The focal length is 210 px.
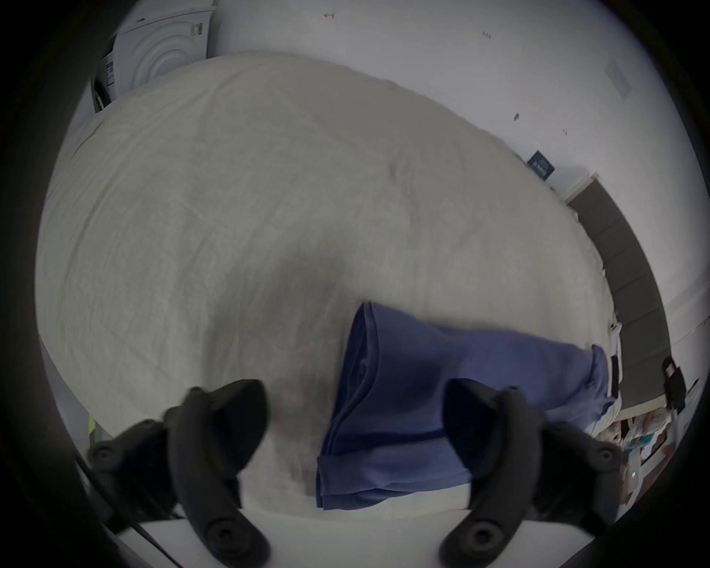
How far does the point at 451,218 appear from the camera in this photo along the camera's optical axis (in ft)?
0.692

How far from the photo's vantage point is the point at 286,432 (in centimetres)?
9.3

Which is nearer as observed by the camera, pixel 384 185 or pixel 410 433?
pixel 410 433

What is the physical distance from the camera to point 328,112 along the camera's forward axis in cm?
24.1

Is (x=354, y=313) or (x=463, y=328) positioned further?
(x=463, y=328)

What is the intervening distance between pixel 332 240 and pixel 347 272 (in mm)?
28

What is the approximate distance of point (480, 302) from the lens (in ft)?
0.577

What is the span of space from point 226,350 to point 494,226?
1.062 feet

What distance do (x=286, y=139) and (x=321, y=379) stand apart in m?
0.236

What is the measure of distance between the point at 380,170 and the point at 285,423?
23.9cm

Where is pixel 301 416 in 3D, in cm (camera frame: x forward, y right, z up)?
(10.0, -3.0, -7.4)

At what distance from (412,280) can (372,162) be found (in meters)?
0.144

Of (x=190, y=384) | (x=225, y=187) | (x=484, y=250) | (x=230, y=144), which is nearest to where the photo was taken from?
(x=190, y=384)

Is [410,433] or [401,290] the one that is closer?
[410,433]

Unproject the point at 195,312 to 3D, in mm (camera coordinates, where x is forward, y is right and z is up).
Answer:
(102, -97, -17)

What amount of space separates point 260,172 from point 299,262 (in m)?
0.102

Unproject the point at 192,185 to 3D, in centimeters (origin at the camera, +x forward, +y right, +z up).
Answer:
(13.3, -14.2, 8.7)

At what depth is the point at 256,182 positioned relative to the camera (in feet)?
0.502

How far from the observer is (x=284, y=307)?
0.400 ft

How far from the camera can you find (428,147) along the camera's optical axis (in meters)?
0.277

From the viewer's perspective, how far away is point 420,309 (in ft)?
0.497

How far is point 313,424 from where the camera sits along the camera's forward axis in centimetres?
10.0

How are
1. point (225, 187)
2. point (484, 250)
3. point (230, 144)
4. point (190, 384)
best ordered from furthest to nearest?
point (484, 250), point (230, 144), point (225, 187), point (190, 384)
